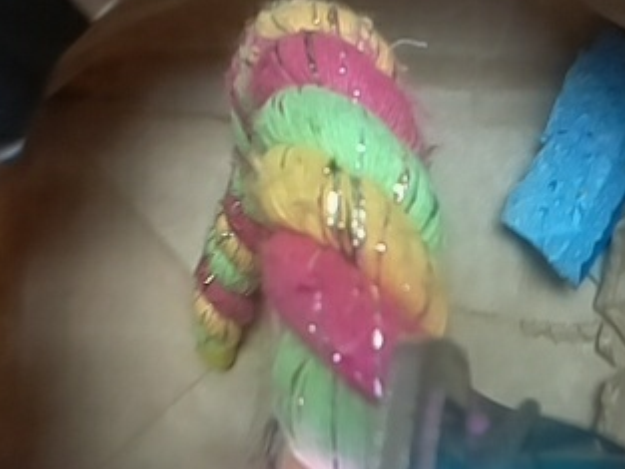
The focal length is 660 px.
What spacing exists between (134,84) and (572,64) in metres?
0.14

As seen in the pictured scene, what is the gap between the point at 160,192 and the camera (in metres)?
0.21

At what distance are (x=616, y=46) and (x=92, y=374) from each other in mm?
188

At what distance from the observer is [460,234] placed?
0.21m

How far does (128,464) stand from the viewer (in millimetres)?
210

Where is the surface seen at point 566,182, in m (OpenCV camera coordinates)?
(0.073, -0.015, 0.188)

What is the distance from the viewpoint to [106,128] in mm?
216

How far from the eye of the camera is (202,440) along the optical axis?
20.8cm

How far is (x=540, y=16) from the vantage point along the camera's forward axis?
0.626 ft

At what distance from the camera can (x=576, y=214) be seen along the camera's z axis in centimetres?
18.7

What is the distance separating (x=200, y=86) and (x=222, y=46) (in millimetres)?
14

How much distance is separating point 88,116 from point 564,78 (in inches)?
5.88

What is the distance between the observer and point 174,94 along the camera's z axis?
0.705 ft

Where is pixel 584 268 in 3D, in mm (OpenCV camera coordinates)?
(82, 10, 195)

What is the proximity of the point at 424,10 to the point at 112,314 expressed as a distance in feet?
0.44

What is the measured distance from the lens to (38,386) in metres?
0.21

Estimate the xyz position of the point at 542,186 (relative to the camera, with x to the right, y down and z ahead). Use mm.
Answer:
(67, -14, 190)
